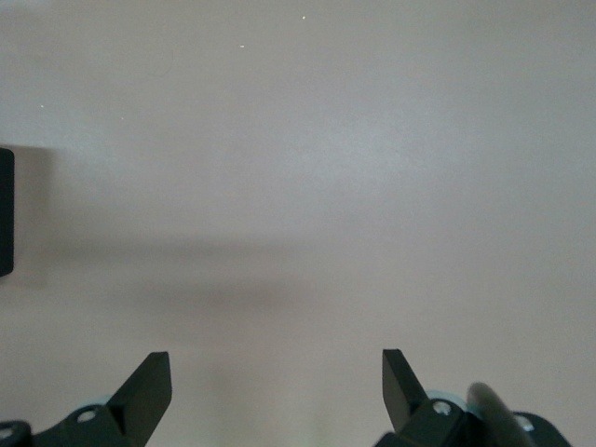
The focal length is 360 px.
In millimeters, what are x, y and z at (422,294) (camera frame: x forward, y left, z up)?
(654, -222, -127)

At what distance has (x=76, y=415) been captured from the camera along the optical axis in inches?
4.02

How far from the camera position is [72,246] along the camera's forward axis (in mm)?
649

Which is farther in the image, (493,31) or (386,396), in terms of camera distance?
(493,31)

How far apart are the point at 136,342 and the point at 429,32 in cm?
76.1

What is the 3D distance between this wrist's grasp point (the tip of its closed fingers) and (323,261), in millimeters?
488

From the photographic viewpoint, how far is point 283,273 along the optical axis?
0.651m

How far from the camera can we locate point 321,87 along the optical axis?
62.0cm

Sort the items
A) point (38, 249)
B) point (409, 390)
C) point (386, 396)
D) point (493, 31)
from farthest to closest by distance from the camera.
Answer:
point (38, 249), point (493, 31), point (386, 396), point (409, 390)

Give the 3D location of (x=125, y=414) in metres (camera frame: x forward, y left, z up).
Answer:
(0.114, 0.056, -0.061)

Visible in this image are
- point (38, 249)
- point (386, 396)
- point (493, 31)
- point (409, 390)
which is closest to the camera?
point (409, 390)

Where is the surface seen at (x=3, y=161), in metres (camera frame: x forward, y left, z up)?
(0.608, 0.506, 0.108)

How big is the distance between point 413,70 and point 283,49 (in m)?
0.225

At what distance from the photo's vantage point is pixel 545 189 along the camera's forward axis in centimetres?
63.3

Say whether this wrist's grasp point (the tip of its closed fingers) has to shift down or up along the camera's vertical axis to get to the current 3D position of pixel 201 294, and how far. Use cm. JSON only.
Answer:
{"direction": "down", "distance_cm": 6.8}

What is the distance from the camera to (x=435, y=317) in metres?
0.657

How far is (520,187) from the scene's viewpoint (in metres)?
0.633

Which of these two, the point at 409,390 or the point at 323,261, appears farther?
the point at 323,261

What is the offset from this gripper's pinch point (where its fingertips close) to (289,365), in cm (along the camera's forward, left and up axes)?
(50.5, 1.0, -20.2)

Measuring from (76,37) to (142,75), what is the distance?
13.0cm

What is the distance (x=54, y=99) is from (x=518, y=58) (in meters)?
0.807

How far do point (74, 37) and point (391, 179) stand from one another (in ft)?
1.976

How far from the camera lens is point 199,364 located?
2.197 feet

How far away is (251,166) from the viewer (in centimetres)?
63.4

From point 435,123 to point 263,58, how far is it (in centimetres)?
31.9

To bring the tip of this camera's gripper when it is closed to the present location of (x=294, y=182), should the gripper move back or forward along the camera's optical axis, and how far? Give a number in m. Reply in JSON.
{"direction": "forward", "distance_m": 0.472}
